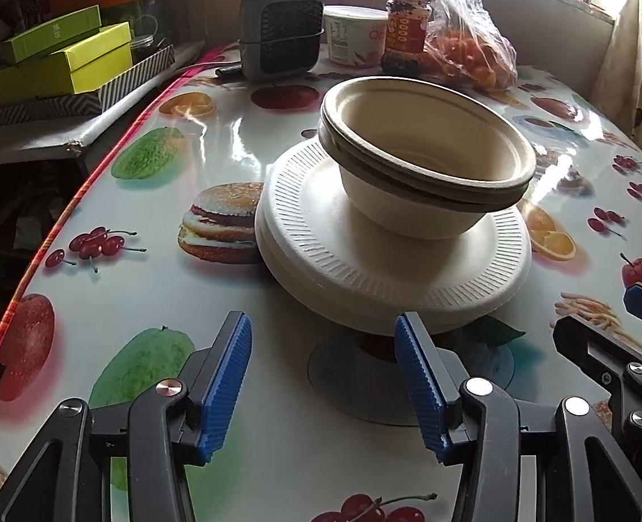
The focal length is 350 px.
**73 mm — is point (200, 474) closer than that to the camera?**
no

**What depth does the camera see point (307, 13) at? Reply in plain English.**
Close to 359 mm.

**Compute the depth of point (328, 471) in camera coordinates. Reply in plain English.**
Looks like 132 mm.

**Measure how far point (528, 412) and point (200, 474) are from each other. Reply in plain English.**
Best guess: 131 mm.

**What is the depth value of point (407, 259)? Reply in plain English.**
It's 193 mm away.

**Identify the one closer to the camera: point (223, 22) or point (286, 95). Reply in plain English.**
Point (286, 95) is nearer.

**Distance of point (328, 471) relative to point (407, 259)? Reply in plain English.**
Roughly 120 mm.

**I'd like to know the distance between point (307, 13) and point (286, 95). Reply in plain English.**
Around 119 mm.

